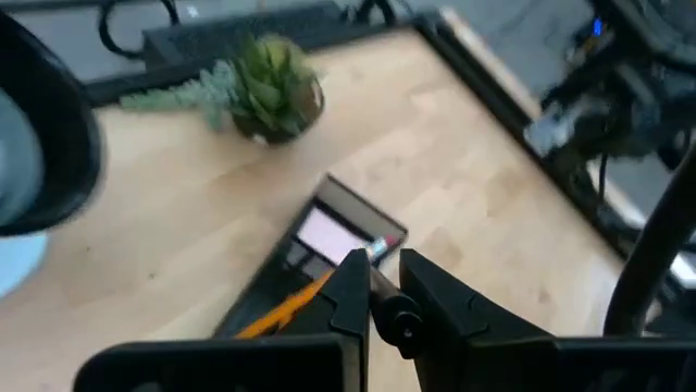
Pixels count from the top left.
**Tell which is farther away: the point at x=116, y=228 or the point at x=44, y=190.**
the point at x=116, y=228

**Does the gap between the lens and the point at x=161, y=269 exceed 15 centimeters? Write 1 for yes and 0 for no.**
1

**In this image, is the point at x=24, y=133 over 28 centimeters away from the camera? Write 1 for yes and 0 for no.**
0

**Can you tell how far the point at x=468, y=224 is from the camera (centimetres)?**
47.7 centimeters

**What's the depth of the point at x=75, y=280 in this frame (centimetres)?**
26.5 centimeters

